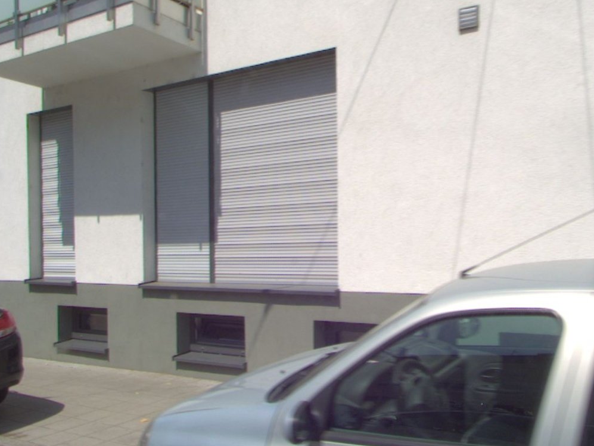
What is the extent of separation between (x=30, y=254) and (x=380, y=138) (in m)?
5.95

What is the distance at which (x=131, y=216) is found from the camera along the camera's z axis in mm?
7793

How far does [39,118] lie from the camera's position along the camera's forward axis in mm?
9249

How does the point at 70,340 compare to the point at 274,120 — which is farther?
the point at 70,340

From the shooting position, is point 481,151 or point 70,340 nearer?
point 481,151

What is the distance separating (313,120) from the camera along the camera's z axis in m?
6.41

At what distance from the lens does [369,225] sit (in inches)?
226

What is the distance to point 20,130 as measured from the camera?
927 centimetres

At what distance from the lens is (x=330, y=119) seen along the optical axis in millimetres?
6246

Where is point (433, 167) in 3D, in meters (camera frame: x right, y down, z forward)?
(1.27, -0.49, 5.37)

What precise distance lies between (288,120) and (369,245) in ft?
5.70

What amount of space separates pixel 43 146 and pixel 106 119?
1748 millimetres

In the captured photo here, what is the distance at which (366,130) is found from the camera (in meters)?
5.76

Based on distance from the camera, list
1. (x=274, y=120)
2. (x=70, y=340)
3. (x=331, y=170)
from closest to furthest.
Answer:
(x=331, y=170)
(x=274, y=120)
(x=70, y=340)

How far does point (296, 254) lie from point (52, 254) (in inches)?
174

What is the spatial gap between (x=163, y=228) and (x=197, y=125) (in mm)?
1356

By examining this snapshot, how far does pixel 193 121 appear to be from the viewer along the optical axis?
743 cm

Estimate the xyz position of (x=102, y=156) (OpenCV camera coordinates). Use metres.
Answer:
(-2.55, -0.84, 8.13)

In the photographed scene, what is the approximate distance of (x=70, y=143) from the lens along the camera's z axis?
8870mm

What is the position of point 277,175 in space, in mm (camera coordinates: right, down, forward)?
(-198, -512, 6661)

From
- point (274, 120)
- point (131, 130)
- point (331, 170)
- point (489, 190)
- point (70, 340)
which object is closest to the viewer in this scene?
point (489, 190)

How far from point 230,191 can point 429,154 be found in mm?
2624

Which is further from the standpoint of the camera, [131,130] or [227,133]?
[131,130]
